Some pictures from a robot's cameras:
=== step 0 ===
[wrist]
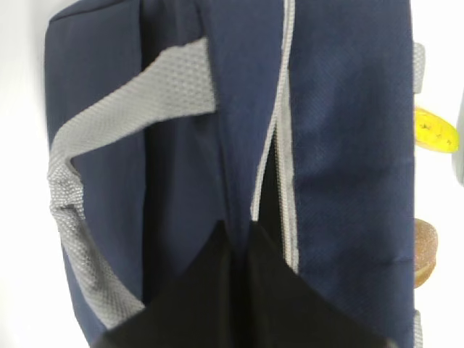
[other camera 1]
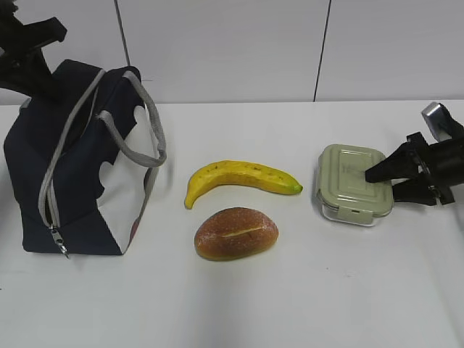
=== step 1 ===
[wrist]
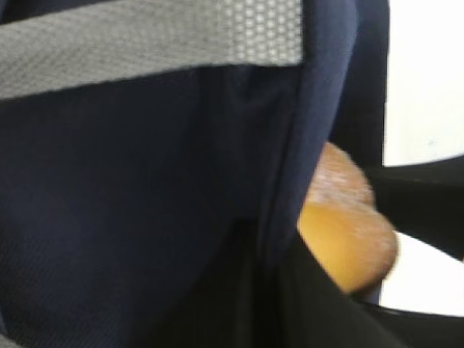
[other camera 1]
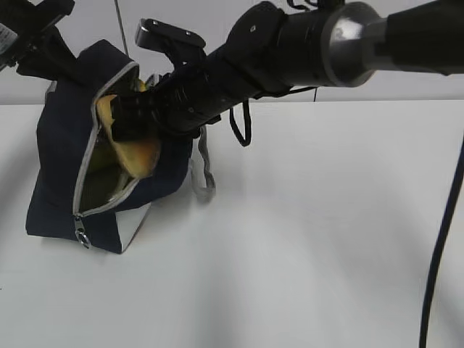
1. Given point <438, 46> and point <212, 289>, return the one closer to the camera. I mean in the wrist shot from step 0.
When point <438, 46> and point <212, 289> are compared by distance to the camera, the closer is point <212, 289>.
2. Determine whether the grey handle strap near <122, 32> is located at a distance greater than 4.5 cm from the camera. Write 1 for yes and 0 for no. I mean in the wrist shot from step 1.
1
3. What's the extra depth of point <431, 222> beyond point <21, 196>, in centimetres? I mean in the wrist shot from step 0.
The depth gap between point <21, 196> and the farther point <431, 222> is 14.6 cm.
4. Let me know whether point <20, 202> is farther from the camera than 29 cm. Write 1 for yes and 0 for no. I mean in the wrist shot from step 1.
0
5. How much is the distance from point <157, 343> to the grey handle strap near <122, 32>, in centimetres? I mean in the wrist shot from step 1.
The distance separating point <157, 343> and the grey handle strap near <122, 32> is roughly 6.3 cm.
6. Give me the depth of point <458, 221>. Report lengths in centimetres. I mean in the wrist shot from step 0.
From the lens, point <458, 221> is about 44.3 cm away.
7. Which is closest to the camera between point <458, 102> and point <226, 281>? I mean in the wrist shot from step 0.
Between point <458, 102> and point <226, 281>, the one that comes first in depth is point <226, 281>.
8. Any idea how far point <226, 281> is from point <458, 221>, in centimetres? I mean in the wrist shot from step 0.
Point <226, 281> and point <458, 221> sit about 46.1 cm from each other.
